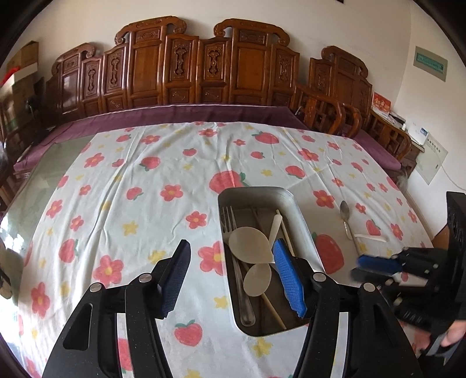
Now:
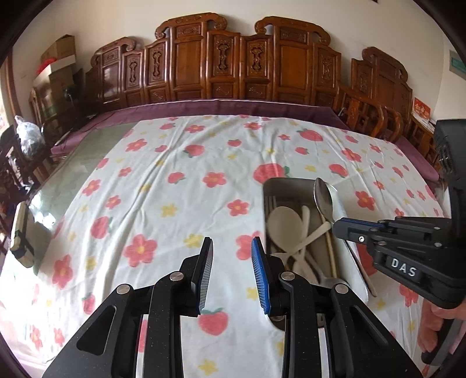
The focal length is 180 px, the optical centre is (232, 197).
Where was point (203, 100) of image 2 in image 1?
[160, 107]
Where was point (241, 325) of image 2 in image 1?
[215, 333]
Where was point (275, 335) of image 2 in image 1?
[249, 339]
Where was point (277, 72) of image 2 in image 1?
[234, 75]
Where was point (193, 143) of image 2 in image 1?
[149, 155]
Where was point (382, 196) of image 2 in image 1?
[341, 193]
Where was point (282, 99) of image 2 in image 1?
[238, 101]
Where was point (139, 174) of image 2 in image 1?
[98, 192]
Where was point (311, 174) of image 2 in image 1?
[267, 178]
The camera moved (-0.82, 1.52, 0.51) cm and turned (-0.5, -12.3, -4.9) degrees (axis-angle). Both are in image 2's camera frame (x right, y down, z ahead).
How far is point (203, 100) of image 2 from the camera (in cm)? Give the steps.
Same point in image 1: (160, 107)
Lens distortion: too large to triangulate
Depth by eye ≈ 102.4 cm
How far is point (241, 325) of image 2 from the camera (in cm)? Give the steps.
Same point in image 1: (215, 333)
Lens distortion: too large to triangulate
Depth by eye ≈ 17.3 cm
